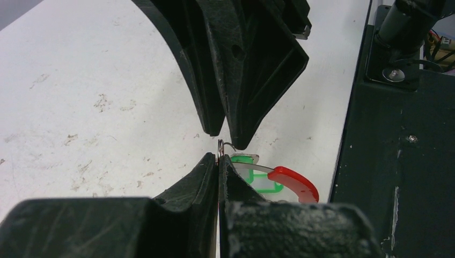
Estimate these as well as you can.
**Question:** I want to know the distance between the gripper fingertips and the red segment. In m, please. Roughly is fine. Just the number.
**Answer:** 0.05

